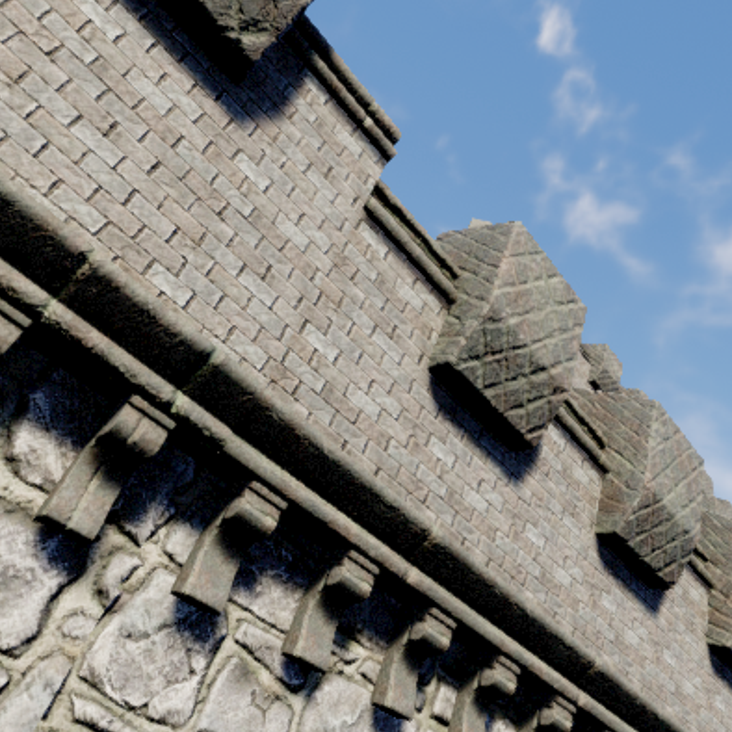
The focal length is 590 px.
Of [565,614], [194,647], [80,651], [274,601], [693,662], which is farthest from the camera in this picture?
[693,662]

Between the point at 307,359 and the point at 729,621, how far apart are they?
23.5ft

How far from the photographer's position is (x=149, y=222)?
3.78 metres

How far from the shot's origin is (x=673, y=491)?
6.95 metres

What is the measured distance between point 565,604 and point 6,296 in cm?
557

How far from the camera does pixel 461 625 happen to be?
505 cm

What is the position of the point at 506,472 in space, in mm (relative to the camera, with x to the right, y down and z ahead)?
(1352, 1048, 5759)

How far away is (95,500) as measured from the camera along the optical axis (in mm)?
3492

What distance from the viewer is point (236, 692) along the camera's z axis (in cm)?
399

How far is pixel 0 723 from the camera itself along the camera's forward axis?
3.05 meters

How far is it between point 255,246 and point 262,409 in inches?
46.9

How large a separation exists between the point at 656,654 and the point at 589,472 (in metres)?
2.35

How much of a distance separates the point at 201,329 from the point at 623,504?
16.7 ft

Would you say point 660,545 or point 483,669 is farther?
point 660,545

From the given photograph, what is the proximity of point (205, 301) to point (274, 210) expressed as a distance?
1.00 meters

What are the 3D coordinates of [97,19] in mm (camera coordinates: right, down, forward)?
(-1723, -2206, 3867)

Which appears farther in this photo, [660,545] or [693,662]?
[693,662]

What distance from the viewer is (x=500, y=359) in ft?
17.7

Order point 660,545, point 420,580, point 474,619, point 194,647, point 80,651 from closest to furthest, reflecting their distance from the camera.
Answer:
1. point 80,651
2. point 194,647
3. point 420,580
4. point 474,619
5. point 660,545

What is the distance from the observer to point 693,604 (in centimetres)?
788

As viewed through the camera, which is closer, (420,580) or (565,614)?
(420,580)

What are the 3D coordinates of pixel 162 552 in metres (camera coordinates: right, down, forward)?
(-1.36, 1.25, 3.87)

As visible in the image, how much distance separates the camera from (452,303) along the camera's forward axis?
5.72 m
